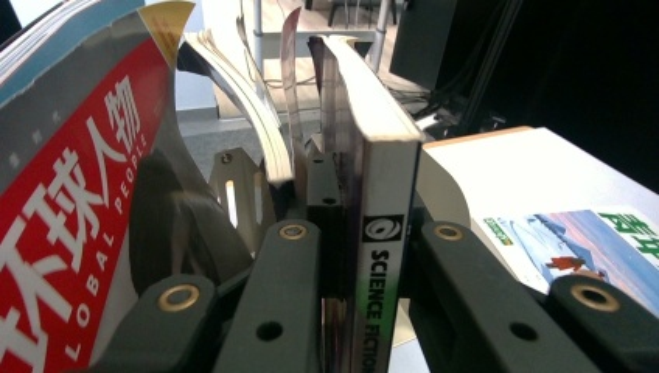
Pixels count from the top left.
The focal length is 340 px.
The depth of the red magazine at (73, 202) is 10.1 cm.
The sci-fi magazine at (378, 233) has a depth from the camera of 6.6 cm.
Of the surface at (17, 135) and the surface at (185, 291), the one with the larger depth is the surface at (17, 135).
